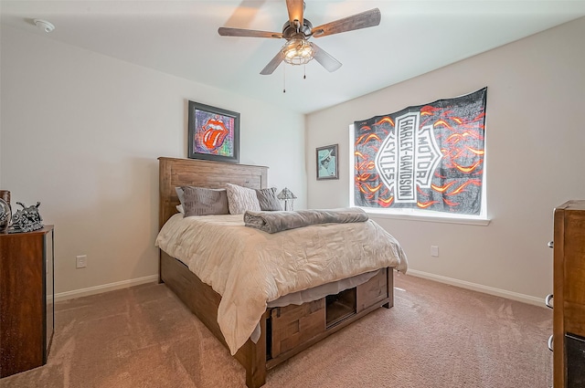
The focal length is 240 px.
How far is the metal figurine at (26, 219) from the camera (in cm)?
152.2
